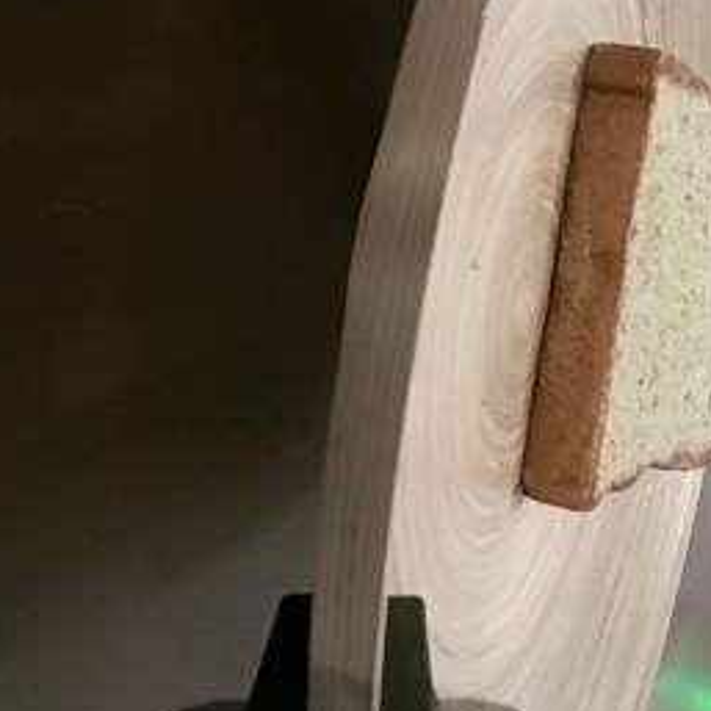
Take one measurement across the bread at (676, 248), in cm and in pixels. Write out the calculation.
Physical span: about 9.7 cm
Opposite edges: (641, 474), (703, 83)
Apparent span = sqrt((703 - 641)^2 + (474 - 83)^2) = 396 px
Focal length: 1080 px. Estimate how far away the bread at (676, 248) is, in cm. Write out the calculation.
Depth = focal length * physical span / apparent span = 1080 * 9.7 / 396 = 26.5 cm
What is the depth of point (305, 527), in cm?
26.4
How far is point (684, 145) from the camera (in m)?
0.251
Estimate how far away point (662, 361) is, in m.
0.264
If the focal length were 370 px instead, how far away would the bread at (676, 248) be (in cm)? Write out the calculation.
Depth = focal length * physical span / apparent span = 370 * 9.7 / 396 = 9.1 cm
